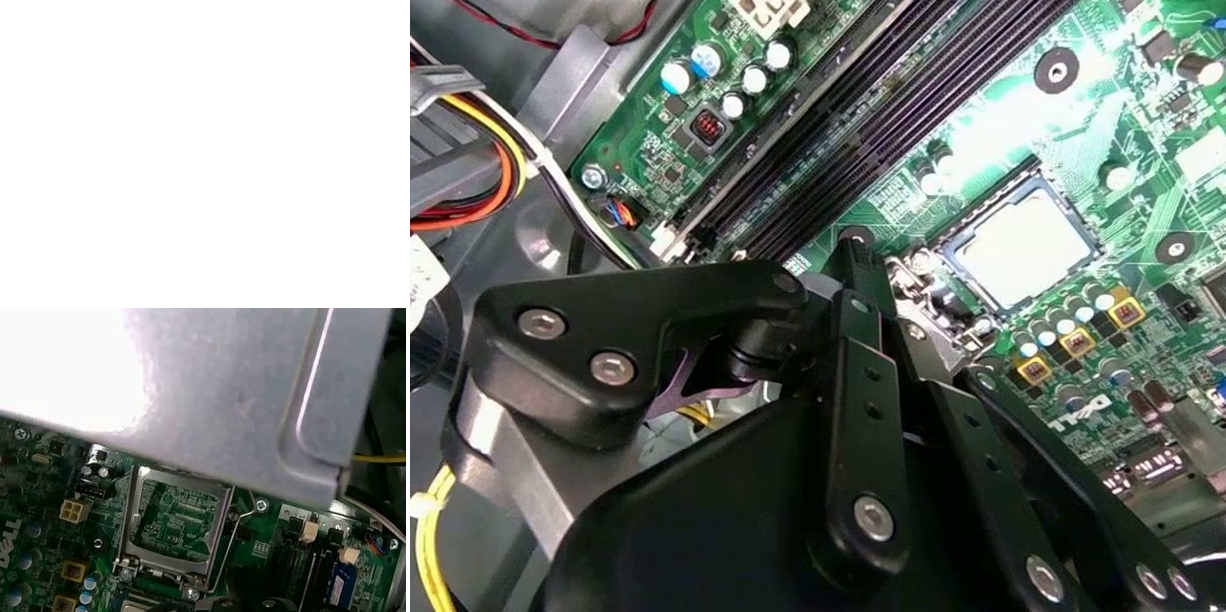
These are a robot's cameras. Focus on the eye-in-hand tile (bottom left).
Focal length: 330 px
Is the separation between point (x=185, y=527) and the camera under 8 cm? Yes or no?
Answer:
No
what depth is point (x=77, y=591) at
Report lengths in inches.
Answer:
7.1 in
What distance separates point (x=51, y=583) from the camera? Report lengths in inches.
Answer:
7.2 in
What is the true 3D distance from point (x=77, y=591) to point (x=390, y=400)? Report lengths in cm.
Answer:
20.3 cm
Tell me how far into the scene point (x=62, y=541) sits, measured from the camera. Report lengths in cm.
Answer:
18.3 cm
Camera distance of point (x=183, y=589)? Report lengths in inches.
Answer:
7.0 in
